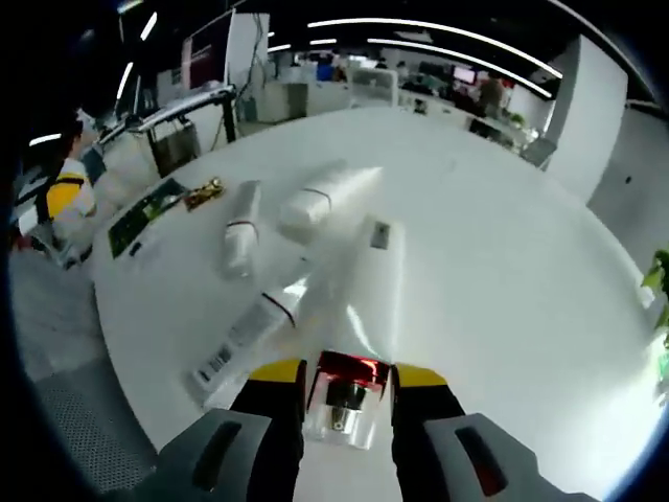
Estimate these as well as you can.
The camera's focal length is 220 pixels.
**How far is point column 510, row 235 located from point column 358, row 95 in cm? Digits only.**
195.3

**How much farther than point column 490, row 369 is point column 343, row 86 from the camera in cm? Digits only.**
184.0

**Range to point column 358, row 95 in cm? Digits only.**
157.0

**What's the camera's distance to point column 341, row 244 in cm? Digits only.**
21.1

**Distance of point column 510, row 235 from camera < 60 centimeters? True or false?**
True.

**Work out how far point column 243, row 340 is from point column 343, row 86. Use cm. Digits only.**
278.3

**What distance separates point column 203, row 208 from the camera in cm? Digits only.**
23.7

